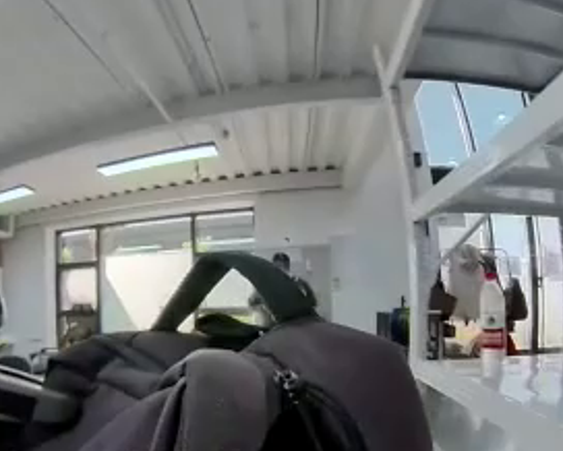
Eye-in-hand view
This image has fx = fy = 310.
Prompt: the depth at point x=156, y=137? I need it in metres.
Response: 3.16m

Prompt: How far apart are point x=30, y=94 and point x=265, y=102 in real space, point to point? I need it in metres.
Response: 1.91m

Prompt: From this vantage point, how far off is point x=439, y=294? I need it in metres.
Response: 4.07m

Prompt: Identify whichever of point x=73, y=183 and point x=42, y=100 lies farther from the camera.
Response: point x=73, y=183

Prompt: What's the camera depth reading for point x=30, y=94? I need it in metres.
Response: 2.01m

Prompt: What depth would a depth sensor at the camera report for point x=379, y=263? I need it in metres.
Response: 4.19m

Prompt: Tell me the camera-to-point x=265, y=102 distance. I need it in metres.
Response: 2.58m

